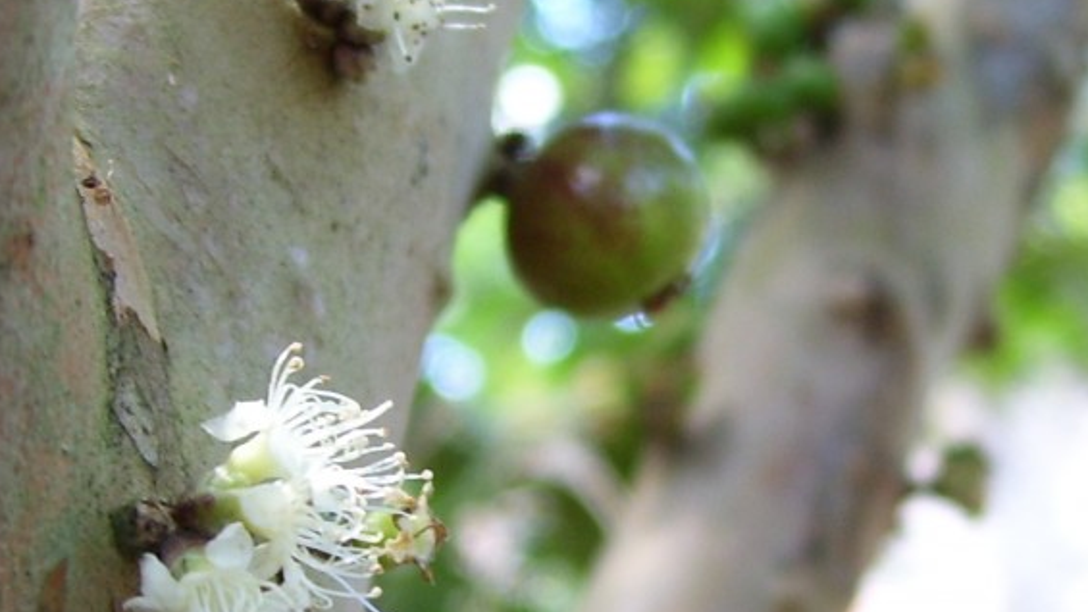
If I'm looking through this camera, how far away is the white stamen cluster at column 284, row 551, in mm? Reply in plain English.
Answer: Maybe 194 mm.
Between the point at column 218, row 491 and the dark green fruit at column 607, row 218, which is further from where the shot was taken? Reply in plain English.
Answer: The more distant is the dark green fruit at column 607, row 218.
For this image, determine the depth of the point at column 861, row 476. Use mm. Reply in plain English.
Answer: The camera is 360 mm from the point at column 861, row 476.
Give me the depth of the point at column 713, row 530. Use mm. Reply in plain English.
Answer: 357 mm, roughly.
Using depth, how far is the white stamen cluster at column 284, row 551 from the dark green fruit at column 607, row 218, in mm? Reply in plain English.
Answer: That's roughly 72 mm.
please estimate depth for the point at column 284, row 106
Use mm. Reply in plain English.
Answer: Approximately 211 mm.
